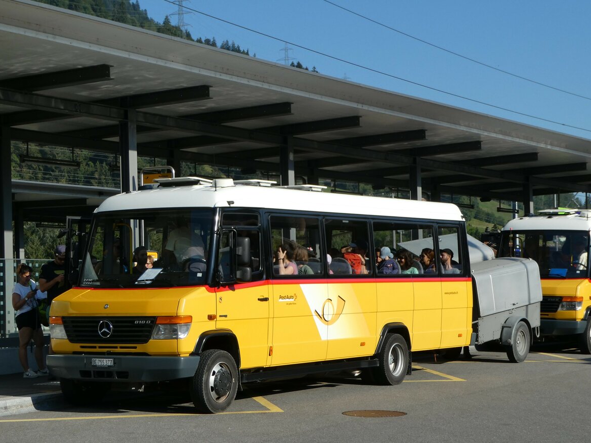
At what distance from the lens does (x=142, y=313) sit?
10266mm

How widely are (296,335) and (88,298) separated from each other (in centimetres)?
278

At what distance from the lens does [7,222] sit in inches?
845

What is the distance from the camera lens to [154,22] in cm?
5594

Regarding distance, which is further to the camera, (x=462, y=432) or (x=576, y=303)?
(x=576, y=303)

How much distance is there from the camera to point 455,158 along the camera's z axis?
3219 centimetres

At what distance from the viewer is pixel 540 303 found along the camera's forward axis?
18.3 meters

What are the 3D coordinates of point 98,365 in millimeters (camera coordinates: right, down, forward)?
(-2303, 1681, 10423)

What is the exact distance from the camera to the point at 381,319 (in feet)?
43.7

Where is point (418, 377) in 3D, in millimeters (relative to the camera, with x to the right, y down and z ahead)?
(2013, 2539, 14507)

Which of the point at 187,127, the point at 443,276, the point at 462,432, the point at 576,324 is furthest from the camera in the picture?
the point at 187,127

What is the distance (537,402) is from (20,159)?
743 inches

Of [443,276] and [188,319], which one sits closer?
[188,319]

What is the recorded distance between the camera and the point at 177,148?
26751 millimetres

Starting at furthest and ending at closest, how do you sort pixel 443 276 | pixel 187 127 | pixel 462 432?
pixel 187 127, pixel 443 276, pixel 462 432

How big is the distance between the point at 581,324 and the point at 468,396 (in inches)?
277

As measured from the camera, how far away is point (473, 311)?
15.6m

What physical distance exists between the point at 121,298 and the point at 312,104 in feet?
38.5

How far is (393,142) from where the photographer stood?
1045 inches

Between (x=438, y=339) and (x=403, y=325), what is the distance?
1127mm

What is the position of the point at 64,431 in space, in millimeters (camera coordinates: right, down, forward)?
(-2442, 2219, 9423)

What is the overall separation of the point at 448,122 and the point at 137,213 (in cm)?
1501

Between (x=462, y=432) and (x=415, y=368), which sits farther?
(x=415, y=368)
